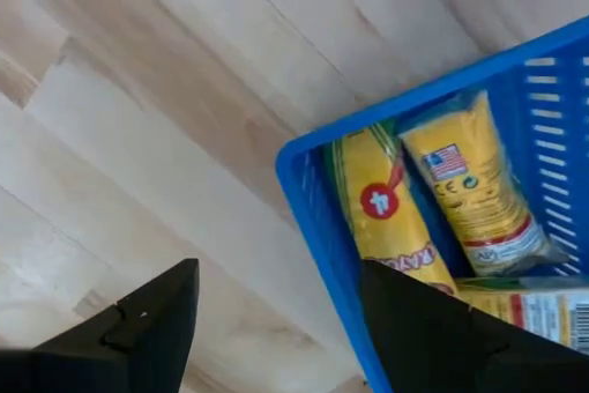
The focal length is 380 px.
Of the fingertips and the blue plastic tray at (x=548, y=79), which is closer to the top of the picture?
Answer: the blue plastic tray at (x=548, y=79)
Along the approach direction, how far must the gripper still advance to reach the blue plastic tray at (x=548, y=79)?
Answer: 4.9 cm
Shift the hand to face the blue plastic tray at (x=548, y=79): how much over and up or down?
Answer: 10.1 cm to the right; 5.2 cm up
